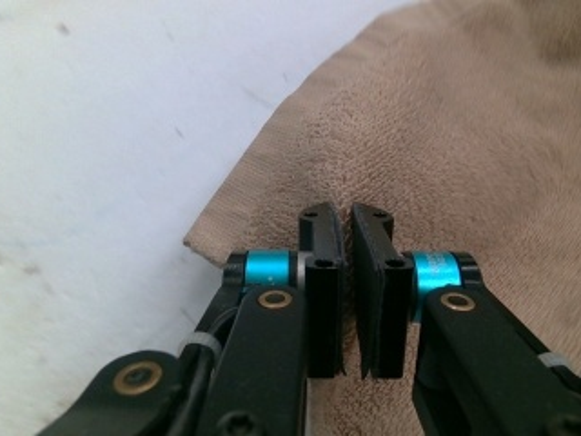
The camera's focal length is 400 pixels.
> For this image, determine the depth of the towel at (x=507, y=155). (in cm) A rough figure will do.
18 cm
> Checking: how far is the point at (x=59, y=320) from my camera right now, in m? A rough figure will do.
0.15 m
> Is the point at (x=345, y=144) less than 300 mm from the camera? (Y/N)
Y
